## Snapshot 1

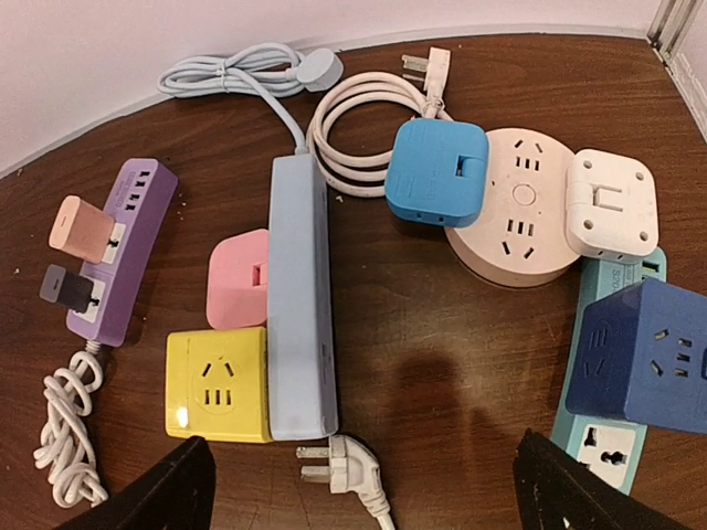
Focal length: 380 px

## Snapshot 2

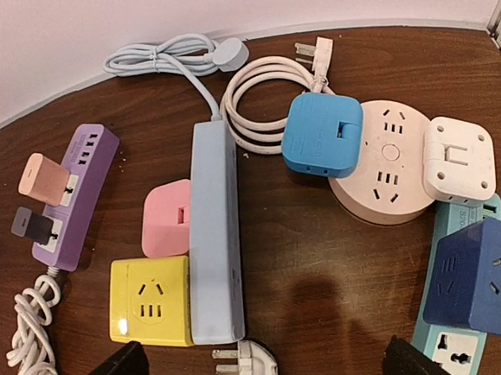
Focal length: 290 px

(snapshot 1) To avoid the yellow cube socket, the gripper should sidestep right.
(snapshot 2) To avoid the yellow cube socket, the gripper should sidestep right.
